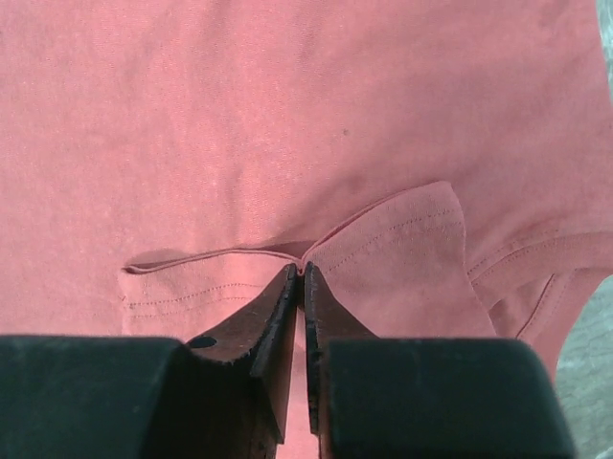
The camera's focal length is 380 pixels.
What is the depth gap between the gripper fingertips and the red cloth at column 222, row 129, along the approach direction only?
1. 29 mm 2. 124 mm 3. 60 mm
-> 3
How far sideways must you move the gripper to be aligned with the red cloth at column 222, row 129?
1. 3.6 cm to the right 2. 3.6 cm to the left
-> 2
